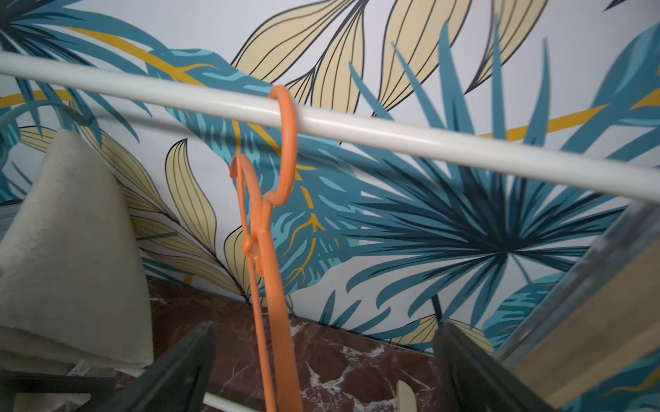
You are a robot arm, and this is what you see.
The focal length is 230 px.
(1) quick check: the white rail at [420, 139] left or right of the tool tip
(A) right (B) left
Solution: A
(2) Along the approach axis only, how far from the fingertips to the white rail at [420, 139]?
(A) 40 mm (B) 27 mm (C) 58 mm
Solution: A
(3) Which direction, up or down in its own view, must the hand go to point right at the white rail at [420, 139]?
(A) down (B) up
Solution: B
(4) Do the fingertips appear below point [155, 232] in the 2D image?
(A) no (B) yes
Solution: B
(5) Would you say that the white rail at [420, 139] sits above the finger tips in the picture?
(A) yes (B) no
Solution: A
